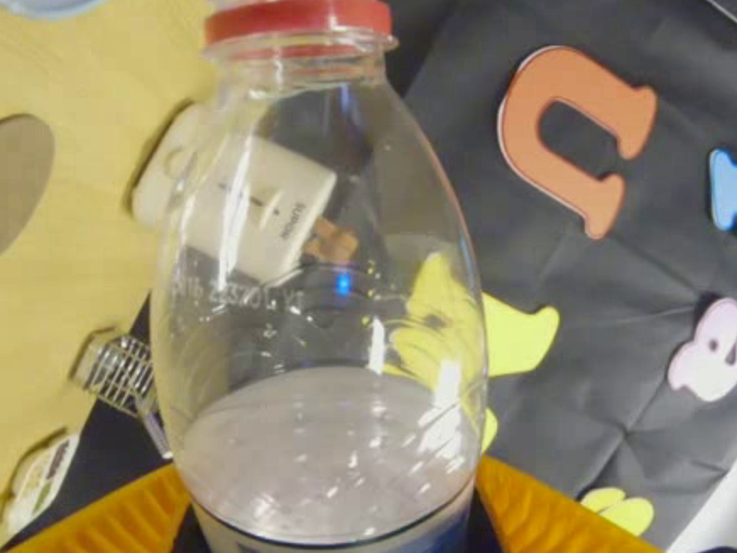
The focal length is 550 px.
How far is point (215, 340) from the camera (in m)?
0.090
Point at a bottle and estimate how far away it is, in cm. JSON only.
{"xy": [315, 323], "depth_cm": 8.7}
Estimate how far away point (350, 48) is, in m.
0.091
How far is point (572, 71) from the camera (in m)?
0.931
